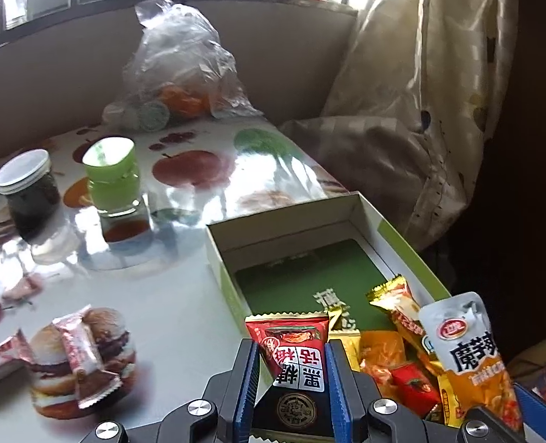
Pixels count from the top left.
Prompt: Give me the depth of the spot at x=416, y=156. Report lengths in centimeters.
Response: The range from the camera to the spot at x=416, y=156 is 56.6 centimeters.

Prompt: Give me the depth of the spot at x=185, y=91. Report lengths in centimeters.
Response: The range from the camera to the spot at x=185, y=91 is 40.6 centimeters.

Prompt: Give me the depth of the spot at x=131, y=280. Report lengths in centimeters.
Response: The range from the camera to the spot at x=131, y=280 is 22.7 centimeters.

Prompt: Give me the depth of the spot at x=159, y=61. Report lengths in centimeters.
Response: The range from the camera to the spot at x=159, y=61 is 36.5 centimeters.

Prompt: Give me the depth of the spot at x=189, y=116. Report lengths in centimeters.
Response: The range from the camera to the spot at x=189, y=116 is 44.9 centimeters.

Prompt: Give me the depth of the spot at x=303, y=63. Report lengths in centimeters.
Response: The range from the camera to the spot at x=303, y=63 is 61.5 centimeters.

